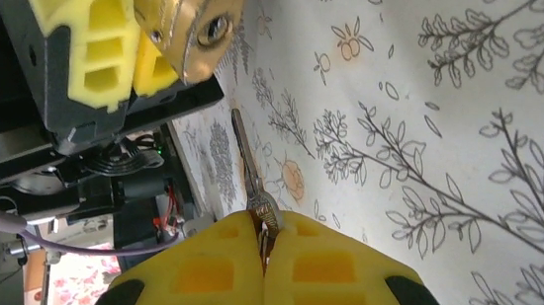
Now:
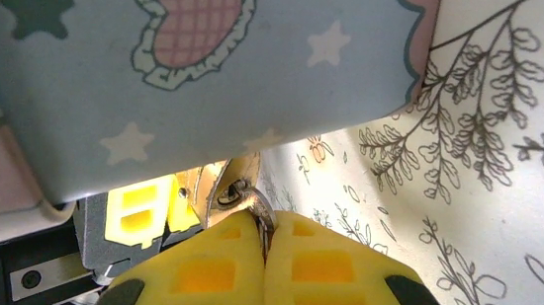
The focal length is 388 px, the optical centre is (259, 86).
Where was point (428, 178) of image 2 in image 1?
[519, 66]
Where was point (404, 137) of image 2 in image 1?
[494, 22]
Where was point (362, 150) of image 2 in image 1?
[421, 41]
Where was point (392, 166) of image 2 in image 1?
[463, 56]
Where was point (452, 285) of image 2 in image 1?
[512, 178]
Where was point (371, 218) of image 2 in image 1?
[411, 115]
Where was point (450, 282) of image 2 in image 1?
[510, 175]
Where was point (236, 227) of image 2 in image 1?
moved
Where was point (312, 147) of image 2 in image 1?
[341, 43]
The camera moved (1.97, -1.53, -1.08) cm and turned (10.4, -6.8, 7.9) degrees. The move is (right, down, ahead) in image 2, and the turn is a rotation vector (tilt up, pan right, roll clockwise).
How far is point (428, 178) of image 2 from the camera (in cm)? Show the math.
Same point in image 1: (519, 66)
Lens distortion: small
With the camera's turn undone = (519, 66) rotated by (-10.4, 6.8, -7.9) degrees = (590, 96)
Disparity in x = 590 − 428 = 162 px
Pixels from centre = 590 − 259 = 331 px
Depth = (focal length × move right − pixels from centre × move ahead) ÷ disparity = (388 × 1.97 − 331 × (-1.08)) ÷ 162 = (764.36 − (-357.48)) ÷ 162 = 1121.84 ÷ 162 = 6.9 cm
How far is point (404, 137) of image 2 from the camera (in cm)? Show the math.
Same point in image 1: (494, 22)
Lens distortion: small
With the camera's turn undone = (494, 22) rotated by (-10.4, 6.8, -7.9) degrees = (549, 54)
Disparity in x = 549 − 404 = 145 px
Pixels from centre = 549 − 259 = 290 px
Depth = (focal length × move right − pixels from centre × move ahead) ÷ disparity = (388 × 1.97 − 290 × (-1.08)) ÷ 145 = (764.36 − (-313.2)) ÷ 145 = 1077.56 ÷ 145 = 7.4 cm
